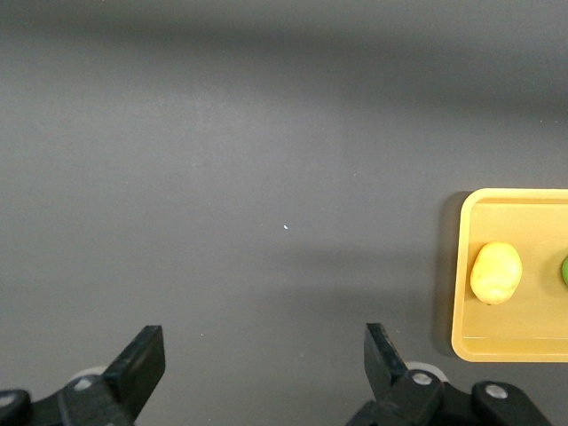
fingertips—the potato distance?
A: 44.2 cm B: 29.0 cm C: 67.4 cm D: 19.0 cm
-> A
